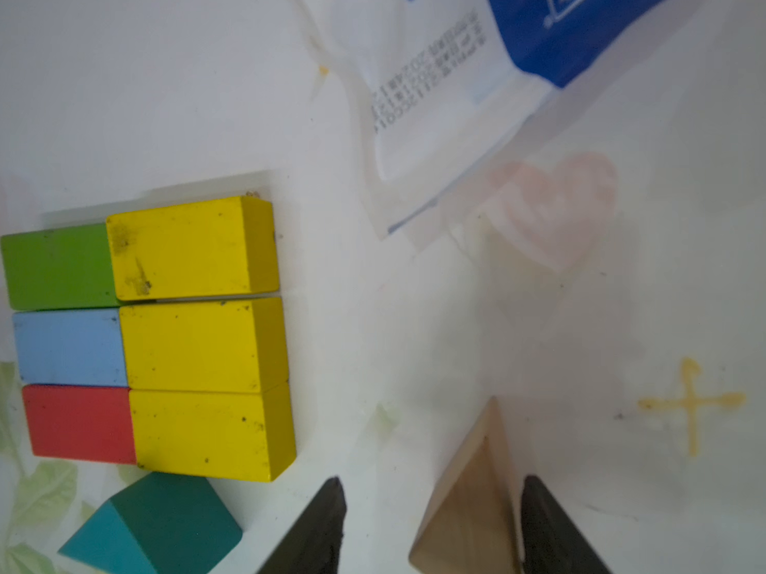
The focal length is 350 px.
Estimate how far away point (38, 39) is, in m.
0.15
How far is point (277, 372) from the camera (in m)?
0.13
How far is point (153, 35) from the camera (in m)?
0.13
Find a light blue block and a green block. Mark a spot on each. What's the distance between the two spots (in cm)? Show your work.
Light blue block: pixel (70, 345), depth ≈ 14.2 cm
Green block: pixel (56, 262), depth ≈ 13.9 cm
Difference in the image plane ≈ 3.1 cm
Depth difference = 14.2 − 13.9 = 0.3 cm
Total distance = √(difference in the image plane² + depth difference²) = √(3.1² + 0.3²) = 3.1 cm
